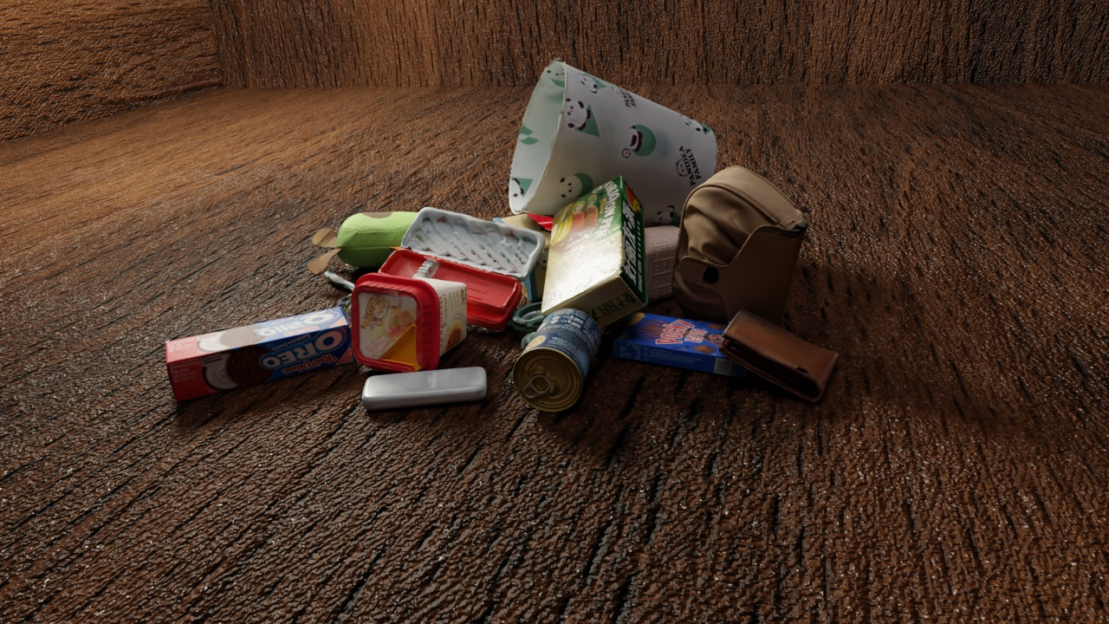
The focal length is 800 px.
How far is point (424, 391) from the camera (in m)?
0.870
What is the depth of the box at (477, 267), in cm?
107.1
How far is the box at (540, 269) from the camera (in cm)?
117.3
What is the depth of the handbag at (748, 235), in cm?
95.6
